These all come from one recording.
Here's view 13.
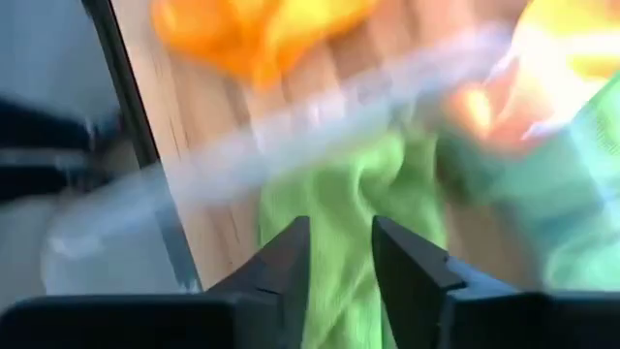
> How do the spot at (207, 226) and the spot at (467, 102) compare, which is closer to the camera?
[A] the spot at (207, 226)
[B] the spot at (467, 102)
B
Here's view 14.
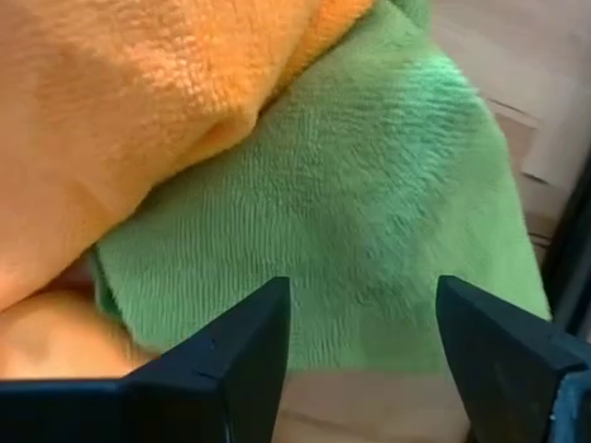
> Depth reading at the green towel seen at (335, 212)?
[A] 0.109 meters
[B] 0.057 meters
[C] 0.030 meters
A
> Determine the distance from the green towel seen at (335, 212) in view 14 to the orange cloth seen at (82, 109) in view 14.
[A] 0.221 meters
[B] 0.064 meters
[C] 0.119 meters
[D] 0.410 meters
B
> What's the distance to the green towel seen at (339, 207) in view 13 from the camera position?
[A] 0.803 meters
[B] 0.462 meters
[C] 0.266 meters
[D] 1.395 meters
C
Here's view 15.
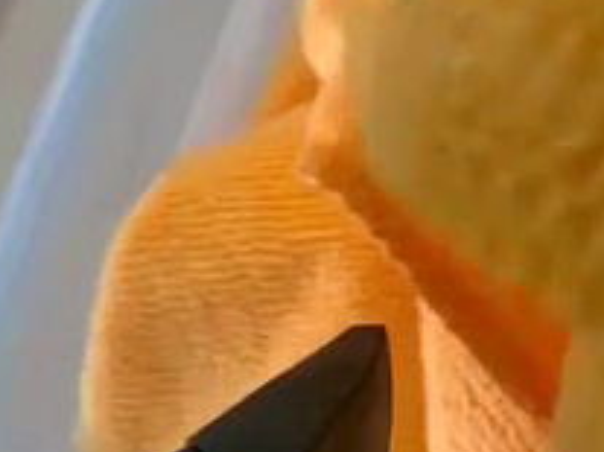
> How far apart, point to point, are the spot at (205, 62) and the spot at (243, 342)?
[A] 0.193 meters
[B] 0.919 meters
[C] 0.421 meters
A
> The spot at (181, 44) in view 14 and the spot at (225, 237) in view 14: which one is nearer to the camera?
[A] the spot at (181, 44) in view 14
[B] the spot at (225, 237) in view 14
A
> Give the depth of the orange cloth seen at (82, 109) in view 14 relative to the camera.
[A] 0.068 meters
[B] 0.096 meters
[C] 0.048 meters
B
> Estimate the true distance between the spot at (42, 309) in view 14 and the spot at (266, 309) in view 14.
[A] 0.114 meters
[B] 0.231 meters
A
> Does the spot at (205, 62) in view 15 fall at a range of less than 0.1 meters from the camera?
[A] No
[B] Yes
A
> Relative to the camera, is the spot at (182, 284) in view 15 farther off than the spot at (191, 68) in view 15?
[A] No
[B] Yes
A
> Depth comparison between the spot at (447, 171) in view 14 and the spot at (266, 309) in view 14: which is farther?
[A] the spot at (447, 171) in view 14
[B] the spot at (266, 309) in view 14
A
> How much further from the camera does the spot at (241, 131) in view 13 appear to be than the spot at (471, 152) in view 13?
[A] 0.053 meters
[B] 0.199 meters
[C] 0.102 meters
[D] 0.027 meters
A
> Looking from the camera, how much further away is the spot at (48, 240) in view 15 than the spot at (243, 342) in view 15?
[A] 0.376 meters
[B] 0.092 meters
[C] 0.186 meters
C
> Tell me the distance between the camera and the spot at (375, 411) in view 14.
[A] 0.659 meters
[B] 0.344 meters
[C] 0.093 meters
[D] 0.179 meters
D
